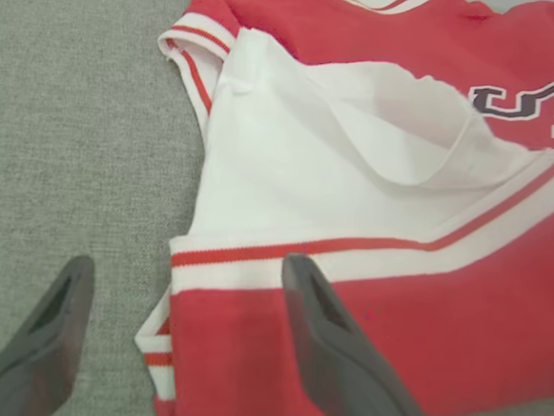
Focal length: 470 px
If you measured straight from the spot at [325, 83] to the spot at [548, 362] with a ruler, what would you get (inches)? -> 5.1 in
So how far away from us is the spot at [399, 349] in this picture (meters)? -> 0.139 m
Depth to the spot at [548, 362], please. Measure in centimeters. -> 15.0 cm
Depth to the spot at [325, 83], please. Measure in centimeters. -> 20.9 cm
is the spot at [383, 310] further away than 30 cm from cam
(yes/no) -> no
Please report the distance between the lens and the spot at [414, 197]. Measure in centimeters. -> 17.8 cm
